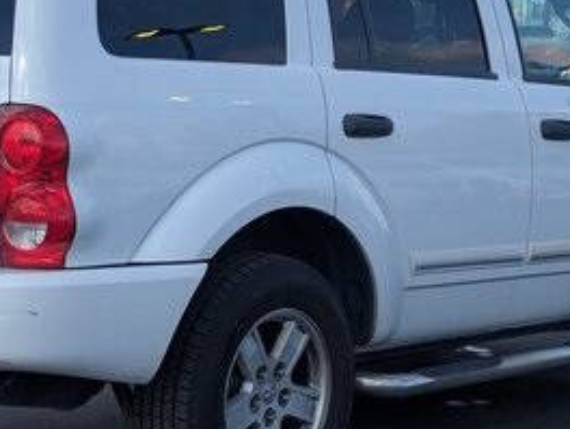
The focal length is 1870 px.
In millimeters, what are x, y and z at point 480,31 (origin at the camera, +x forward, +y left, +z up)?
(6728, -704, 661)

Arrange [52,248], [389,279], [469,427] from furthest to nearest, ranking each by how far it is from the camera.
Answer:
[469,427] → [389,279] → [52,248]

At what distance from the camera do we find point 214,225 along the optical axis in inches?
215

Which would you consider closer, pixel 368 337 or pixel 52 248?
pixel 52 248

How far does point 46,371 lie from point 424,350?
1.85 meters

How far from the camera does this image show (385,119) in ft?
20.1

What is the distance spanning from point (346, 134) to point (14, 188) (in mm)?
1284

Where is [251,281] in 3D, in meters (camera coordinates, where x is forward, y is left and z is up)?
(5.60, 0.10, -0.20)

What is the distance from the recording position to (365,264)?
6089mm

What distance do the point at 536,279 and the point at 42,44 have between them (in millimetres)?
2408

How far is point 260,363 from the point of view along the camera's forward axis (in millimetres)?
5773

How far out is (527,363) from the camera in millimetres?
6717

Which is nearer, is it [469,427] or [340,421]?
[340,421]

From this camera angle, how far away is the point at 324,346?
5.92m

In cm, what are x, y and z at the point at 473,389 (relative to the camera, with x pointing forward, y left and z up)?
(815, -82, -75)

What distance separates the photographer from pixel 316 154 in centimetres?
586

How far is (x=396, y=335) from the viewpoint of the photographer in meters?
6.31

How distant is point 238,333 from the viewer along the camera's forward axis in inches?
220

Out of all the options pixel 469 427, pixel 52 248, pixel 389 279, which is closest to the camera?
pixel 52 248

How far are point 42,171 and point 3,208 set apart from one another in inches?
5.8

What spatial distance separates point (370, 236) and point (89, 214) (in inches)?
47.1

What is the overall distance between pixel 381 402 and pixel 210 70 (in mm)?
2627
